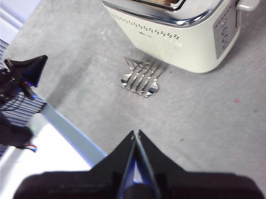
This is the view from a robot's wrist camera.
Figure out the three-component gripper-frame offset to the toaster near (182, 29).
1: left 7.0 centimeters, up 6.8 centimeters, forward 19.7 centimeters
2: right 7.0 centimeters, down 6.8 centimeters, forward 19.7 centimeters
3: right 7.0 centimeters, up 6.8 centimeters, forward 19.7 centimeters
4: left 7.0 centimeters, down 6.8 centimeters, forward 19.7 centimeters
3
